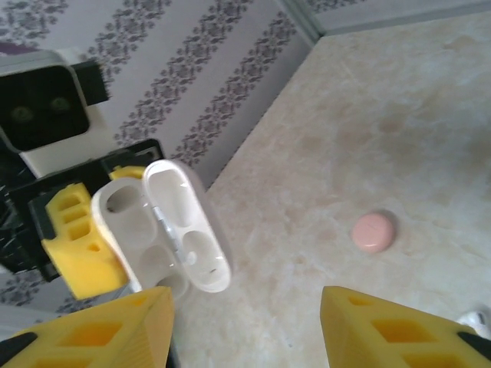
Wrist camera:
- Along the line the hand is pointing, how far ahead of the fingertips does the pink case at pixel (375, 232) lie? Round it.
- 0.22 m
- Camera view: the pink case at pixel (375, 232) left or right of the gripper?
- right
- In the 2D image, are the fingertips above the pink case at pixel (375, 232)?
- no
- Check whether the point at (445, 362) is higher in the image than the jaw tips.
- no
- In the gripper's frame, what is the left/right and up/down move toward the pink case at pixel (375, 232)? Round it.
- right by 0.15 m, then down by 0.13 m
